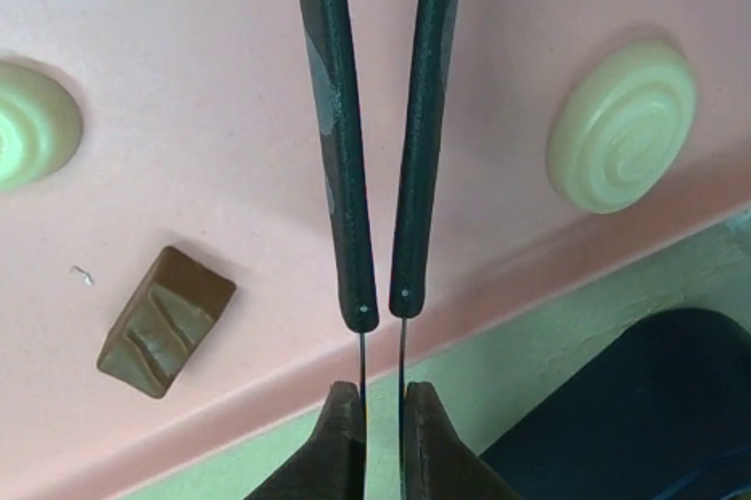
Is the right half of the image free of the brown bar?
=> yes
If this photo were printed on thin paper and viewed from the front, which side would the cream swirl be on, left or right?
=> right
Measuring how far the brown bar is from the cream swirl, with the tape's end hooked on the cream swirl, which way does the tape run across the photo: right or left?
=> left
